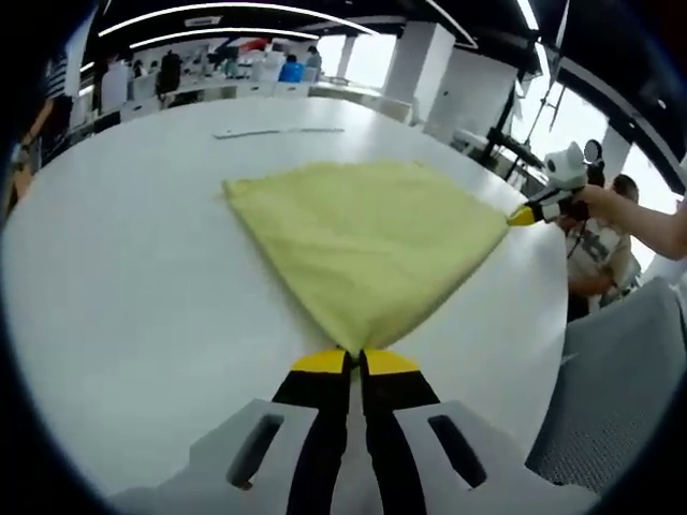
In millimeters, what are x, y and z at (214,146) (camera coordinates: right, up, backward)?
(-231, 178, -296)

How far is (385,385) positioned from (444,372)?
0.088 m

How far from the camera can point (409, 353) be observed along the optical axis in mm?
142

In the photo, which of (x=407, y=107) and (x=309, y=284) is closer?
(x=309, y=284)

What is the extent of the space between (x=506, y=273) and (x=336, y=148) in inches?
13.18

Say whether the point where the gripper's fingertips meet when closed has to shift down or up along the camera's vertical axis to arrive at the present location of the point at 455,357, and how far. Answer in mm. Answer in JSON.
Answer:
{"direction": "down", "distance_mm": 29}

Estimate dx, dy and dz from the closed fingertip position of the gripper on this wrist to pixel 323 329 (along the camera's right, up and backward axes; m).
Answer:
(-0.016, 0.003, -0.013)

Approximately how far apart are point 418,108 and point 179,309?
394.2 centimetres

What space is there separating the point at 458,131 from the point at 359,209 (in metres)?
2.353

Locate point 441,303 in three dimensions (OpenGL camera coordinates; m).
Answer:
(0.075, -0.042, -0.180)

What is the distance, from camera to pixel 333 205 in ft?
0.750

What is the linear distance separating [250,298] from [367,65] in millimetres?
5801

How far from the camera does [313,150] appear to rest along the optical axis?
34.5cm

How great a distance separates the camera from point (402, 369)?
0.284 ft

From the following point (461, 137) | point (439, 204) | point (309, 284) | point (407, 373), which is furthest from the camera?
point (461, 137)

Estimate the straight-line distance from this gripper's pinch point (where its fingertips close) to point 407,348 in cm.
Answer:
4.7

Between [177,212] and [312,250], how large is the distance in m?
0.148

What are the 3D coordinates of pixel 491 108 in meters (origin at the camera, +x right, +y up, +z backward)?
(2.529, 2.662, -2.983)

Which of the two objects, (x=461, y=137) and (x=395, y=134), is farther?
(x=461, y=137)

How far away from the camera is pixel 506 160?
65.94 inches

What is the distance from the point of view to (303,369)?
0.285 feet

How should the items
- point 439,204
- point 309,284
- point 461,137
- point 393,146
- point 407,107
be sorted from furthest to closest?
point 407,107
point 461,137
point 393,146
point 439,204
point 309,284

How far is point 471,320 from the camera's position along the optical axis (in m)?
0.177

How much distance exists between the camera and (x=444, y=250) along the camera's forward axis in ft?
0.730

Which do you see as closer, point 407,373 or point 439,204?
point 407,373

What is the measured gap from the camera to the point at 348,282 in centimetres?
15.8

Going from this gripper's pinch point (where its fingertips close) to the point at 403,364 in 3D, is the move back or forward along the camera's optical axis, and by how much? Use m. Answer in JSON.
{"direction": "back", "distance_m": 0.033}
